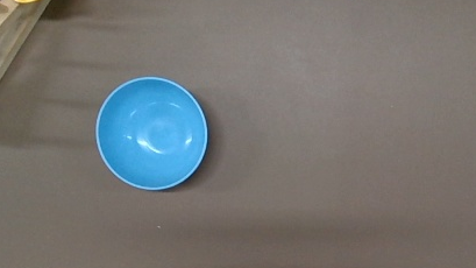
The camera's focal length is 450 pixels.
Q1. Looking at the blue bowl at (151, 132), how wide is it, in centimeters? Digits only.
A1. 13.7

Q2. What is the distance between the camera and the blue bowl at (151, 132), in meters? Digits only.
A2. 0.579

